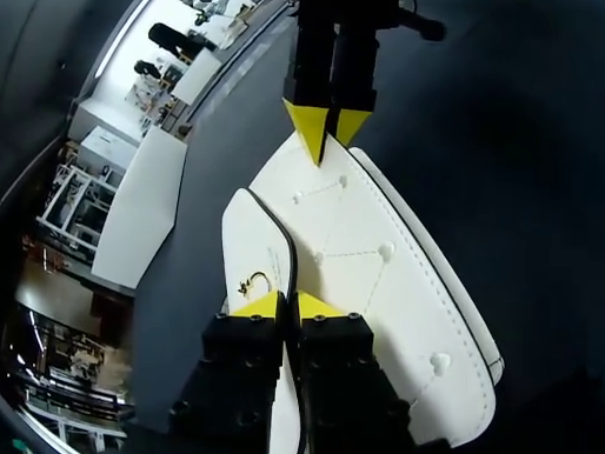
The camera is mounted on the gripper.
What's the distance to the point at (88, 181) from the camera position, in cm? 291.1 cm
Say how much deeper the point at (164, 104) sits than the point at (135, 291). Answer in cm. 373.1 cm
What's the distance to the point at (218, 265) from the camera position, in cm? 29.9 cm
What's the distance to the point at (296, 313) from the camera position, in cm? 10.2 cm
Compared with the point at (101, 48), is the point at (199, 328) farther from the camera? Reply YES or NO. NO
